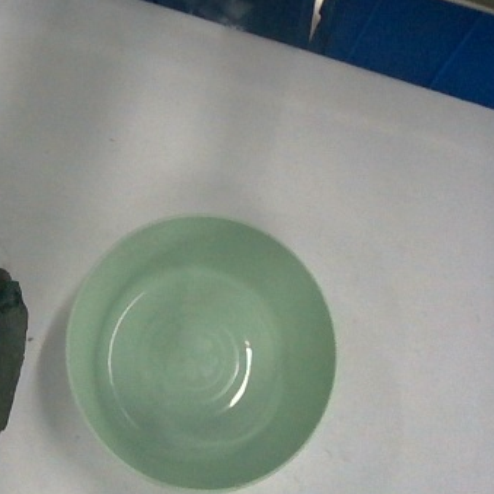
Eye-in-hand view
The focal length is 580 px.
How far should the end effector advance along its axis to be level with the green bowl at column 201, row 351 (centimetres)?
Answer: Roughly 13.2 centimetres.
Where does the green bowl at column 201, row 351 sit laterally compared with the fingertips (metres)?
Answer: 0.020 metres left.
